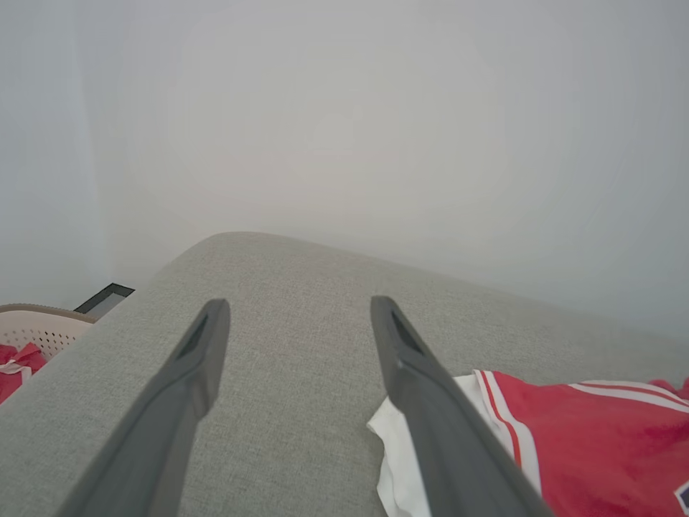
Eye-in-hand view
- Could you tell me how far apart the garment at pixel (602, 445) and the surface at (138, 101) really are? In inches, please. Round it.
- Best guess: 28 inches.
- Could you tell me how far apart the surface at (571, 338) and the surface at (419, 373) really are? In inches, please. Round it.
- Best guess: 14 inches.
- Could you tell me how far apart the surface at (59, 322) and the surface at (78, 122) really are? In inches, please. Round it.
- Best guess: 14 inches.
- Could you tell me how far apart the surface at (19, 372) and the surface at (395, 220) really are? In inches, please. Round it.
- Best guess: 27 inches.
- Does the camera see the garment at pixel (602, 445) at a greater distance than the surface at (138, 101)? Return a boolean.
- False
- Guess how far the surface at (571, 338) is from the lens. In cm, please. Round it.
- Depth: 37 centimetres.
